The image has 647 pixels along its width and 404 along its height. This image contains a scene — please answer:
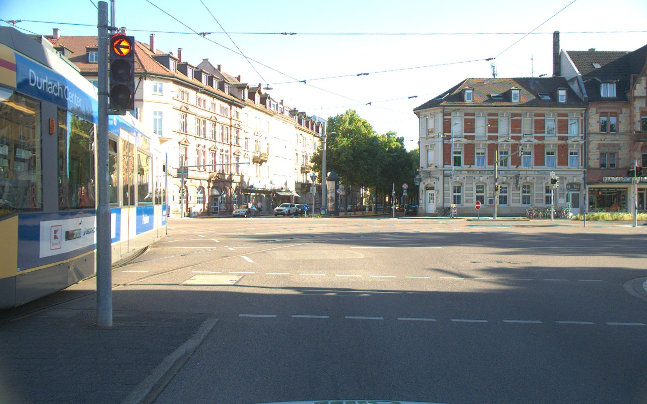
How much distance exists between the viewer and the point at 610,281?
10673 mm

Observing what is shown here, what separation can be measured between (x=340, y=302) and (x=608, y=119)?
5938 cm

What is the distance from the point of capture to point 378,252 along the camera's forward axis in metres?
15.2

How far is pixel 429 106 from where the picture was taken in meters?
58.9

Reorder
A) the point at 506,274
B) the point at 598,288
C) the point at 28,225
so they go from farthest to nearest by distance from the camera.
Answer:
1. the point at 506,274
2. the point at 598,288
3. the point at 28,225

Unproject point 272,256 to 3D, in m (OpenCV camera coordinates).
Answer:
(-1.41, 1.38, 13.73)

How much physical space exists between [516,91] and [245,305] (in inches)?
2215

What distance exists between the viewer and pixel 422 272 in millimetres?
11175

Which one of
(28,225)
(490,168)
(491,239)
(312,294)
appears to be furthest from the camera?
(490,168)

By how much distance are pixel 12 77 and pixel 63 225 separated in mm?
1988

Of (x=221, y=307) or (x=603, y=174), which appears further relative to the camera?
(x=603, y=174)

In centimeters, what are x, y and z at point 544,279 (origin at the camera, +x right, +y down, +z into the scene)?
(423, 152, 1068)

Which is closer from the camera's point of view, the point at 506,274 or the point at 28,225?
the point at 28,225

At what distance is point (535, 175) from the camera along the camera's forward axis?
57998 mm

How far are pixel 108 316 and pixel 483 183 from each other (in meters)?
55.5

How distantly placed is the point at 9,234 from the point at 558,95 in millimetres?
60607

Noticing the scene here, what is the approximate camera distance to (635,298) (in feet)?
28.9

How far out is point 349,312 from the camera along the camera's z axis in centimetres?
738

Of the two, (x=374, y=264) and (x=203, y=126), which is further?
(x=203, y=126)

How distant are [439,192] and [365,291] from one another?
50.3 m

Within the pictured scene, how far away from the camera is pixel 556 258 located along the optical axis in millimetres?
14320

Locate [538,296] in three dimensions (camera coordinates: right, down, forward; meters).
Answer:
(3.40, 1.51, 8.82)

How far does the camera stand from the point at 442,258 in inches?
547
